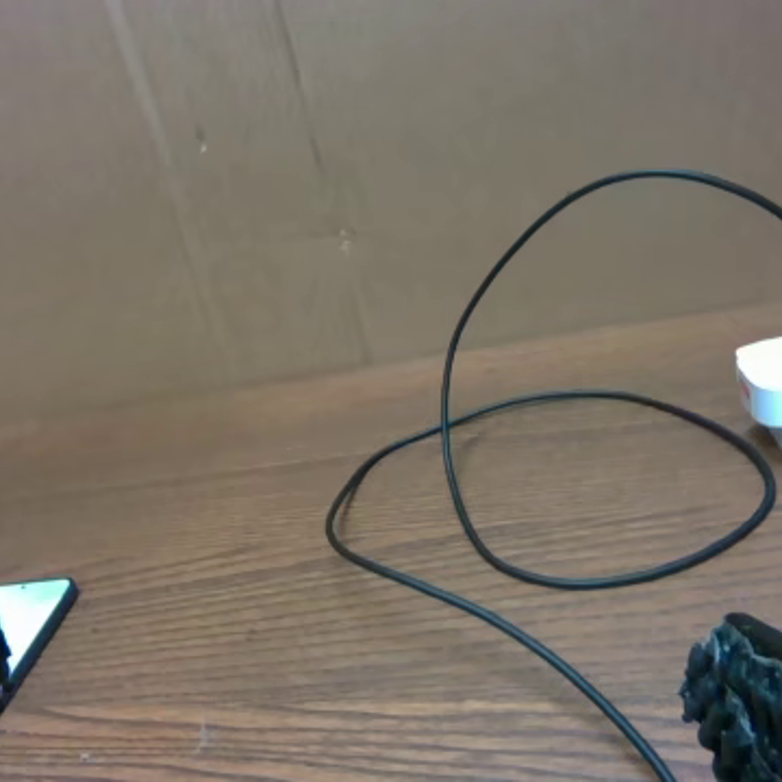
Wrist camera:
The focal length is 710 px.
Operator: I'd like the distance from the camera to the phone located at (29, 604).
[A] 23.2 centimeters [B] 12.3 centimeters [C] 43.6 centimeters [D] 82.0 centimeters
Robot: [C]
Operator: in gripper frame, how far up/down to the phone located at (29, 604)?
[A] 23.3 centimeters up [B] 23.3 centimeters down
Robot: [B]
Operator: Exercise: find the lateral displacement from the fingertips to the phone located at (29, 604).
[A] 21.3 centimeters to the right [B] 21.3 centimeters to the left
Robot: [B]
